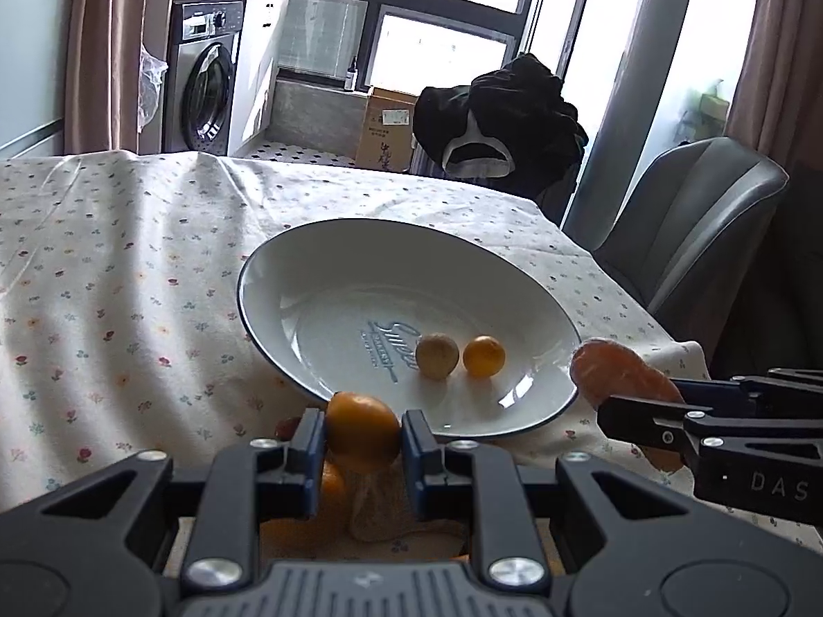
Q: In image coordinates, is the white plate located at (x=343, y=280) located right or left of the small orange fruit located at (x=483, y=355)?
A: Left.
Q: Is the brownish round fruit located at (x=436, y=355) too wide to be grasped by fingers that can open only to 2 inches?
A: Nope.
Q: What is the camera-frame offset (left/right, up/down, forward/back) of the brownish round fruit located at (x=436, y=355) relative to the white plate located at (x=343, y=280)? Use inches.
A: 2.2 inches to the right, 1.7 inches down, 2.3 inches back.
